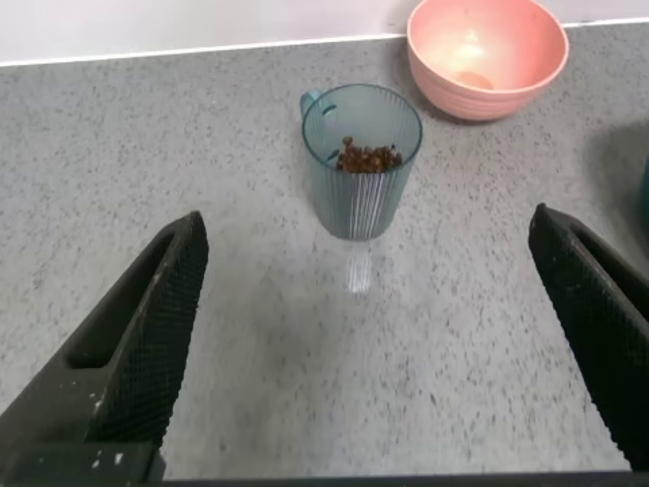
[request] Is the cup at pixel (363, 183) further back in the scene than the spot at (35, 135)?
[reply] no
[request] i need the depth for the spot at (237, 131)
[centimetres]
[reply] Approximately 44.8 cm.
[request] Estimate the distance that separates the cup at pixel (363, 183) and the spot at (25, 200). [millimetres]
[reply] Around 331 mm.
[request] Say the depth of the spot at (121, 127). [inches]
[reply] 17.9 in from the camera.
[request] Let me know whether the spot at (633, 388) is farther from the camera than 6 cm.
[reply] yes
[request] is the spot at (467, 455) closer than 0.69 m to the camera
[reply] yes
